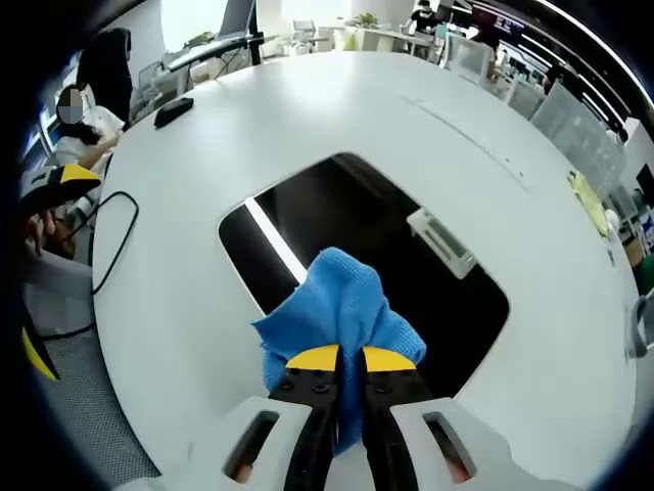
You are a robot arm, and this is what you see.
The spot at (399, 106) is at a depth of 11.9 inches.
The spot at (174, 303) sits 5.2 inches from the camera.
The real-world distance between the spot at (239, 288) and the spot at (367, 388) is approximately 4.6 inches.
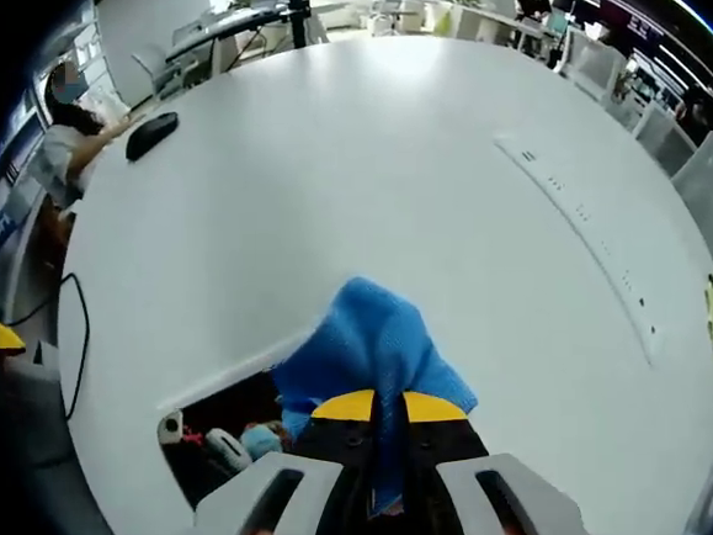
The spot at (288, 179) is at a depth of 8.0 inches.
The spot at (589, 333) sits 5.2 inches from the camera.
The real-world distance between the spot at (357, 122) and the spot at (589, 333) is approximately 11.3 inches.
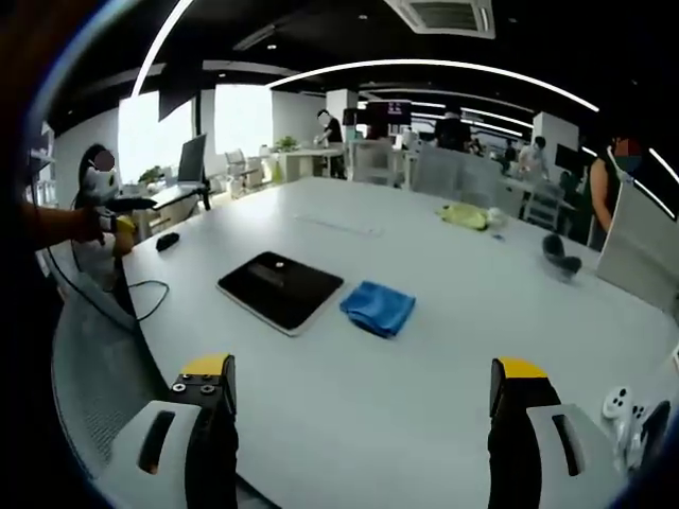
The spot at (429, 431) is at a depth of 7.3 inches.
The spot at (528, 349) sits 10.5 inches from the camera.
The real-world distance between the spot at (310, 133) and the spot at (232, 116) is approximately 101.9 inches.
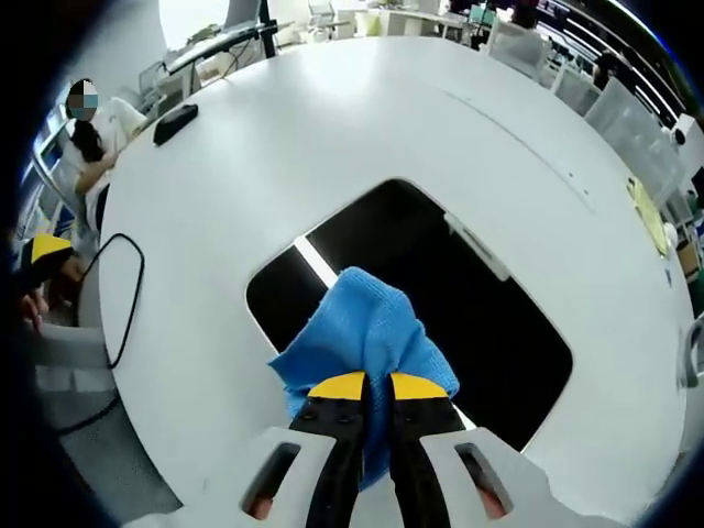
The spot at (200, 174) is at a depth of 7.7 inches.
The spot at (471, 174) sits 7.9 inches from the camera.
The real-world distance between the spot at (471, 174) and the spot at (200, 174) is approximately 11.4 inches.
